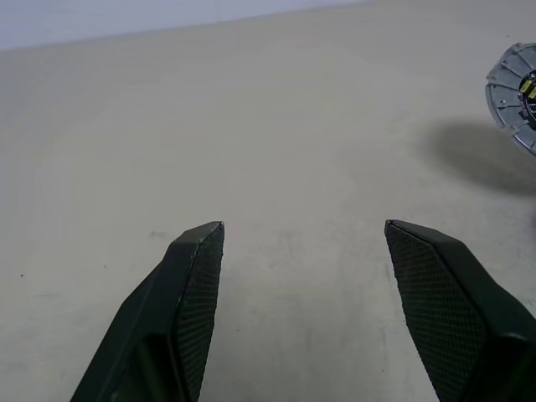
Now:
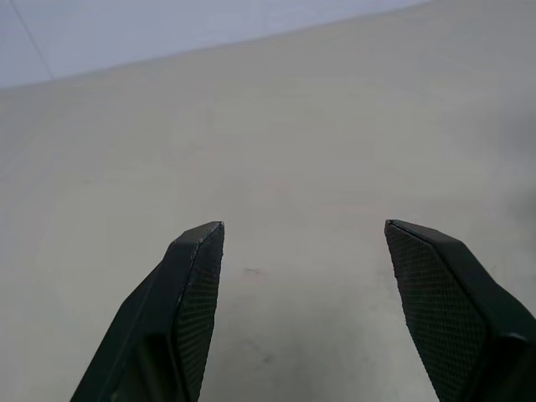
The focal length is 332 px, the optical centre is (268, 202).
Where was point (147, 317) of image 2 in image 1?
on the gripper
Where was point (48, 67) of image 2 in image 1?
out of view
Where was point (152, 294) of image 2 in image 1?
on the gripper
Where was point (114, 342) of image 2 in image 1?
on the gripper
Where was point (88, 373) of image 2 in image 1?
on the gripper
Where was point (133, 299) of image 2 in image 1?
on the gripper
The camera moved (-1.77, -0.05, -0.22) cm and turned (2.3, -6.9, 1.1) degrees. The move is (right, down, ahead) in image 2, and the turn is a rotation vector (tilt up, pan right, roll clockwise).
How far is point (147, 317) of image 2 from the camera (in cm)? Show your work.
Match in image 1: it moves with the camera, so can't triangulate
Depth by eye ≈ 6.0 cm
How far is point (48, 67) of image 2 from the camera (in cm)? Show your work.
Match in image 1: out of view, so can't triangulate
Depth by eye ≈ 51.0 cm
